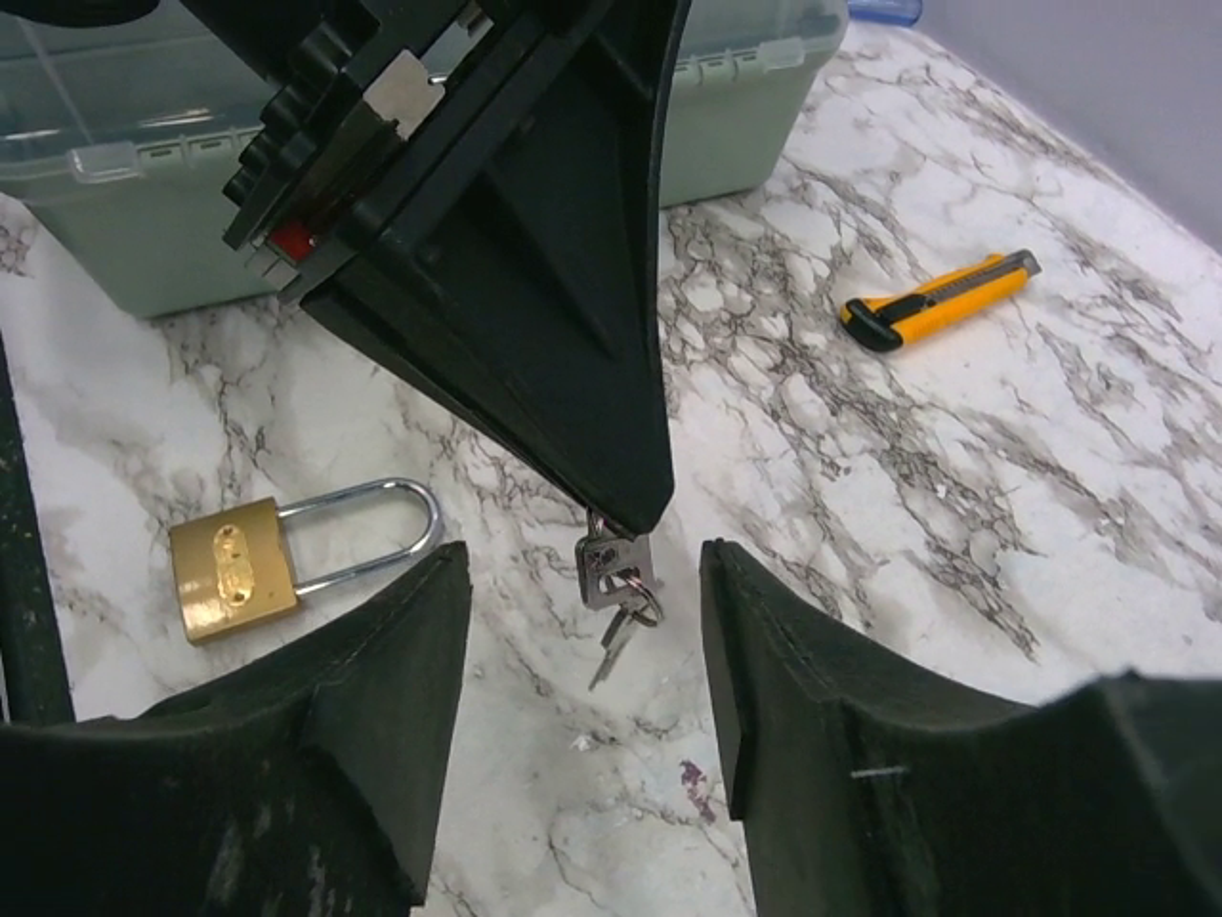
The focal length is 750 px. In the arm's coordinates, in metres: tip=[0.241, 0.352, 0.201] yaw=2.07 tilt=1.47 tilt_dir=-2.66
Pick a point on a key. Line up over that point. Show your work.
Key: pixel (615, 568)
Where the gripper would land: (582, 595)
Gap right in the picture: about 0.007 m
Gap up in the picture: about 0.006 m
Picture right, in the arm's axes = (cos(yaw), sin(yaw)) = (cos(2.07), sin(2.07)) = (-0.479, 0.878)
Picture up, in the arm's axes = (-sin(yaw), cos(yaw)) = (-0.878, -0.479)
Move = gap right * picture right + gap up * picture up = 0.007 * (-0.479, 0.878) + 0.006 * (-0.878, -0.479) = (-0.009, 0.003) m
Goal = tip + move = (0.241, 0.352) + (-0.009, 0.003) = (0.232, 0.355) m
Distance to move = sqrt((-0.009)^2 + 0.003^2) = 0.009 m
Lined up to begin with (within 0.02 m)? 0.009 < 0.02, so yes
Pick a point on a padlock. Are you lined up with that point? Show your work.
Padlock: pixel (233, 568)
Where the gripper would land: (582, 595)
Gap right in the picture: about -0.143 m
Gap up in the picture: about 0.077 m
Picture right, in the arm's axes = (cos(yaw), sin(yaw)) = (cos(2.07), sin(2.07)) = (-0.479, 0.878)
Picture up, in the arm's axes = (-sin(yaw), cos(yaw)) = (-0.878, -0.479)
Move = gap right * picture right + gap up * picture up = -0.143 * (-0.479, 0.878) + 0.077 * (-0.878, -0.479) = (0.001, -0.162) m
Goal = tip + move = (0.241, 0.352) + (0.001, -0.162) = (0.242, 0.190) m
Distance to move = sqrt(0.001^2 + (-0.162)^2) = 0.162 m
Lined up (within 0.02 m)? 0.162 >= 0.02, so no
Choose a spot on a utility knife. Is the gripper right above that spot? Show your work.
Utility knife: pixel (938, 300)
Where the gripper would land: (582, 595)
Gap right in the picture: about 0.213 m
Gap up in the picture: about 0.257 m
Picture right, in the arm's axes = (cos(yaw), sin(yaw)) = (cos(2.07), sin(2.07)) = (-0.479, 0.878)
Picture up, in the arm's axes = (-sin(yaw), cos(yaw)) = (-0.878, -0.479)
Move = gap right * picture right + gap up * picture up = 0.213 * (-0.479, 0.878) + 0.257 * (-0.878, -0.479) = (-0.328, 0.064) m
Goal = tip + move = (0.241, 0.352) + (-0.328, 0.064) = (-0.087, 0.416) m
Distance to move = sqrt((-0.328)^2 + 0.064^2) = 0.334 m
Lined up (within 0.02 m)? 0.334 >= 0.02, so no
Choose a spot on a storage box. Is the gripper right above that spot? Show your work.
Storage box: pixel (764, 77)
Where the gripper would land: (582, 595)
Gap right in the picture: about 0.093 m
Gap up in the picture: about 0.322 m
Picture right, in the arm's axes = (cos(yaw), sin(yaw)) = (cos(2.07), sin(2.07)) = (-0.479, 0.878)
Picture up, in the arm's axes = (-sin(yaw), cos(yaw)) = (-0.878, -0.479)
Move = gap right * picture right + gap up * picture up = 0.093 * (-0.479, 0.878) + 0.322 * (-0.878, -0.479) = (-0.327, -0.073) m
Goal = tip + move = (0.241, 0.352) + (-0.327, -0.073) = (-0.086, 0.279) m
Distance to move = sqrt((-0.327)^2 + (-0.073)^2) = 0.335 m
Lined up (within 0.02 m)? 0.335 >= 0.02, so no
